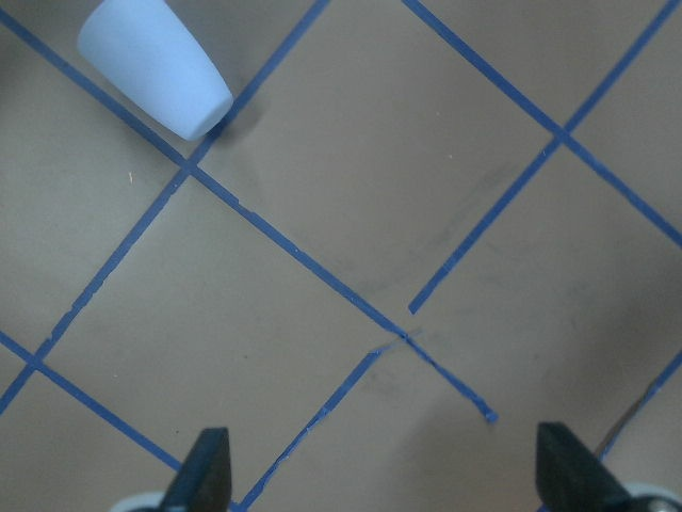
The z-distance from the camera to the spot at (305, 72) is 0.441 meters.
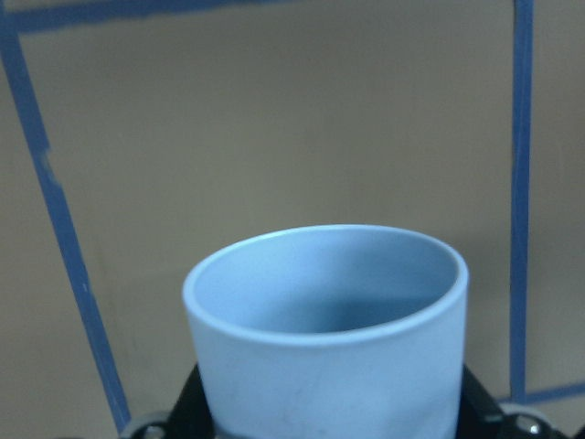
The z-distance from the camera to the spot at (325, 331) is 0.163 meters.
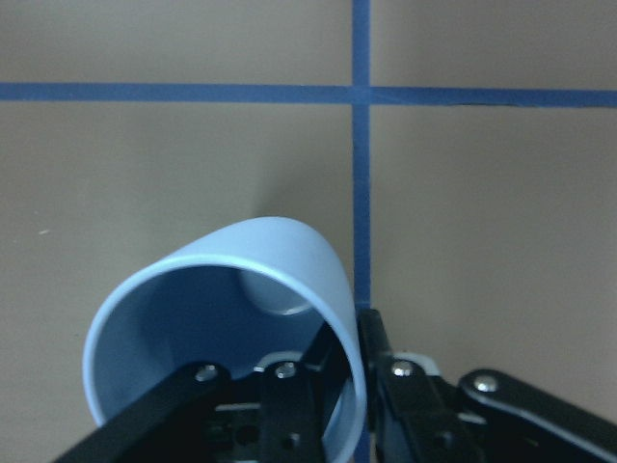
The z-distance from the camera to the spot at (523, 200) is 0.259 meters.
